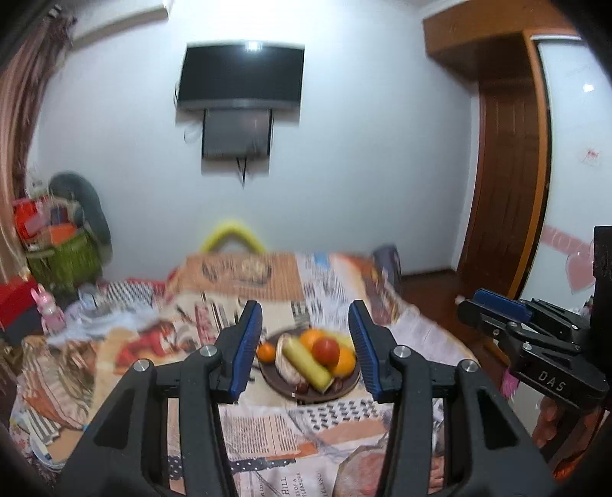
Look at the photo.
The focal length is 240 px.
Input: Of pixel <448, 106> and the table at <267, 432>, which sits deeper in the scene? It may not be in the frame, in which case answer "NOT_FOUND".
Output: Pixel <448, 106> is the more distant one.
Input: whether pixel <423, 221> is farther from the viewer than the pale yellow-green long fruit
It may not be in the frame, in which case answer "NOT_FOUND".
Output: yes
Input: Distance between pixel <286, 399> and pixel <168, 265> please
Output: roughly 135.9 centimeters
Input: Depth of the red apple from the viewer? It may not be in the frame, in which case answer "NOT_FOUND".
Output: Approximately 35.1 centimeters.
